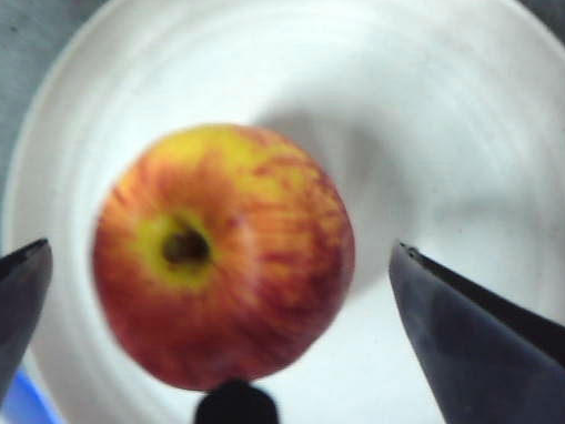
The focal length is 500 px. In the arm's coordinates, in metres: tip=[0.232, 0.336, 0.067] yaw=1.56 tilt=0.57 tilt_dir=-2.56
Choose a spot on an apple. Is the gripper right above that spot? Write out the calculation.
Apple: at (223, 256)
Going straight down, the gripper lands at: (230, 252)
Gap right in the picture ≈ 0.004 m
Gap up in the picture ≈ 0.000 m
Picture right, in the arm's axes = (cos(yaw), sin(yaw)) = (cos(1.56), sin(1.56)) = (0.011, 1.000)
Picture up, in the arm's axes = (-sin(yaw), cos(yaw)) = (-1.000, 0.011)
Move = gap right × picture right + gap up × picture up = 0.004 × (0.011, 1.000) + 0.000 × (-1.000, 0.011) = (0.000, 0.004) m
Target = tip + move = (0.232, 0.336) + (0.000, 0.004) = (0.232, 0.340) m
Length of the move = √(0.000² + 0.004²) = 0.004 m
Lined up (within 0.02 m)? 0.004 < 0.02, so yes
